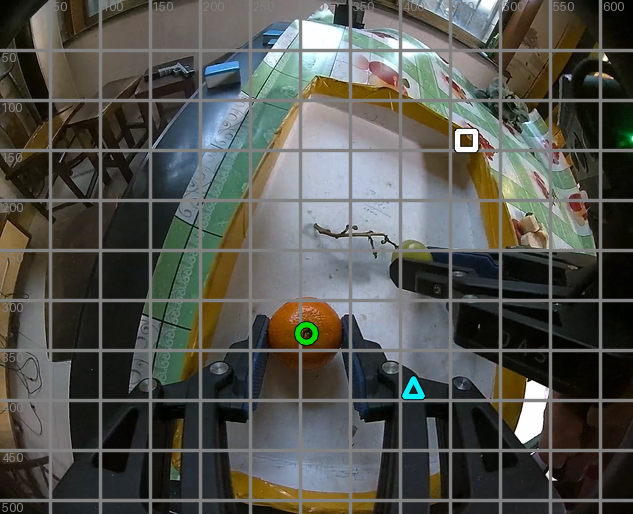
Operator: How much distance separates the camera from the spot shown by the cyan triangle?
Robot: 6.5 centimetres
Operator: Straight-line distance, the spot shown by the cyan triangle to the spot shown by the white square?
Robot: 24.2 centimetres
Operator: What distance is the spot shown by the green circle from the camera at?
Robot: 10.2 centimetres
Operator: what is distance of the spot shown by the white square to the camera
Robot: 18.8 centimetres
